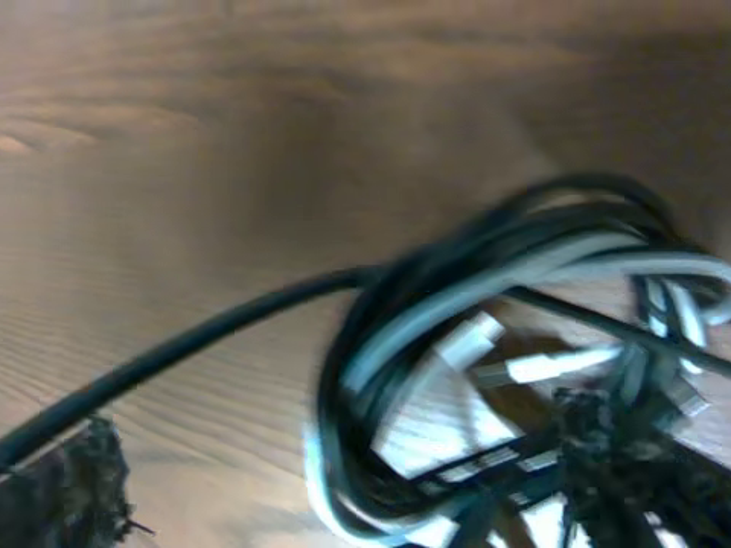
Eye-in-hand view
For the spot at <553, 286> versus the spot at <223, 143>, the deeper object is the spot at <223, 143>.
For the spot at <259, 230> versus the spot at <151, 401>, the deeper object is the spot at <151, 401>.
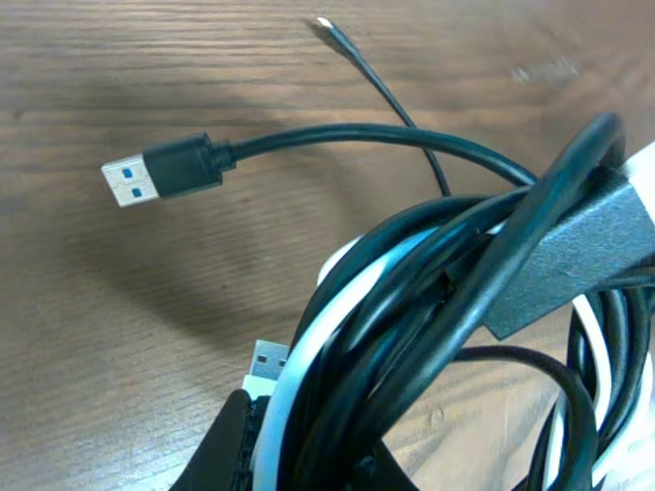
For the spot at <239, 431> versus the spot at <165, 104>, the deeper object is the spot at <165, 104>.
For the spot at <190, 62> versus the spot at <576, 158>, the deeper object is the spot at <190, 62>.
